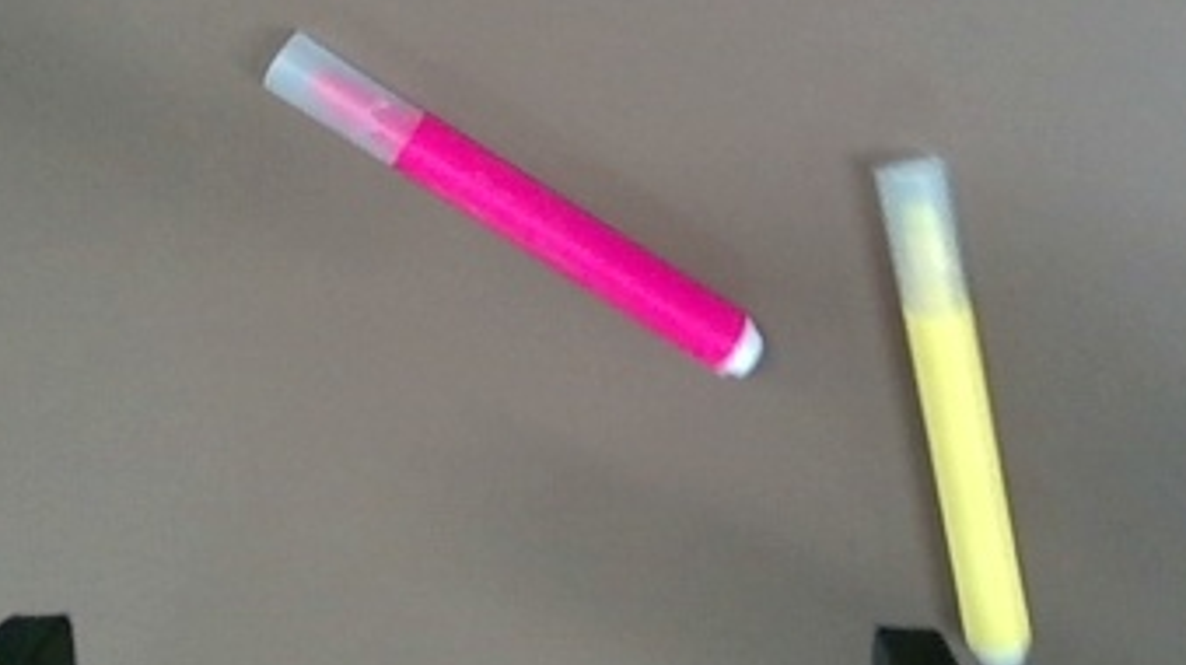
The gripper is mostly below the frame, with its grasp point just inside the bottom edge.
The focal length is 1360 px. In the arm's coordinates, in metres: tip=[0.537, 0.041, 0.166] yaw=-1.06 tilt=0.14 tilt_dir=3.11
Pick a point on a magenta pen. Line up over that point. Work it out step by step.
Magenta pen: at (516, 211)
Going straight down, the gripper lands at: (570, 264)
Error right in the picture ≈ -0.012 m
Error up in the picture ≈ 0.013 m
Picture right, in the arm's axes = (cos(yaw), sin(yaw)) = (cos(-1.06), sin(-1.06)) = (0.489, -0.872)
Picture up, in the arm's axes = (-sin(yaw), cos(yaw)) = (0.872, 0.489)
Move = error right × picture right + error up × picture up = -0.012 × (0.489, -0.872) + 0.013 × (0.872, 0.489) = (0.005, 0.017) m
New position = tip + move = (0.537, 0.041) + (0.005, 0.017) = (0.542, 0.058) m
Length of the move = √(0.005² + 0.017²) = 0.018 m
Lined up before moving (within 0.02 m)? 0.018 < 0.02, so yes
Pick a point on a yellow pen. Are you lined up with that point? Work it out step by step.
Yellow pen: at (956, 418)
Going straight down, the gripper lands at: (570, 264)
Error right in the picture ≈ 0.091 m
Error up in the picture ≈ -0.037 m
Picture right, in the arm's axes = (cos(yaw), sin(yaw)) = (cos(-1.06), sin(-1.06)) = (0.489, -0.872)
Picture up, in the arm's axes = (-sin(yaw), cos(yaw)) = (0.872, 0.489)
Move = error right × picture right + error up × picture up = 0.091 × (0.489, -0.872) + (-0.037) × (0.872, 0.489) = (0.012, -0.097) m
New position = tip + move = (0.537, 0.041) + (0.012, -0.097) = (0.549, -0.056) m
Length of the move = √(0.012² + (-0.097)²) = 0.098 m
Lined up (within 0.02 m)? 0.098 ≥ 0.02, so no
